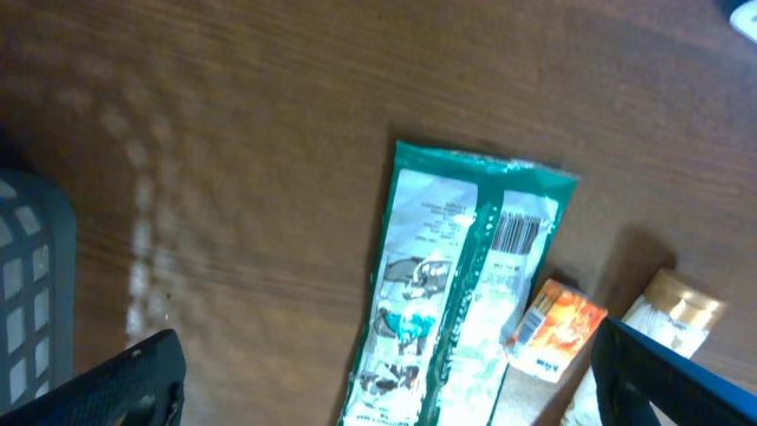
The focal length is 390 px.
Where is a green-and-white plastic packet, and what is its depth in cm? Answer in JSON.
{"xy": [474, 206], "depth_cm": 28.2}
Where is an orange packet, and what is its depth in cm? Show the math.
Position in the image: (561, 320)
Opposite edges: (526, 373), (578, 294)
Size in the image = √((578 - 526)² + (373 - 294)²) = 95 px
Actual size ≈ 7.8 cm
Depth = focal length · actual size / size in the image = 390 · 7.8 / 95 = 32.0 cm
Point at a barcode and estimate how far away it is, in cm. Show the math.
Position in the image: (516, 232)
Opposite edges: (511, 253), (520, 214)
Size in the image = √((520 - 511)² + (253 - 214)²) = 40 px
Actual size ≈ 3.1 cm
Depth = focal length · actual size / size in the image = 390 · 3.1 / 40 = 30.2 cm
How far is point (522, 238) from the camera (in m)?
0.293
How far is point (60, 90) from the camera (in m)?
0.266
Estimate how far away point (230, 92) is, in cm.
27.1
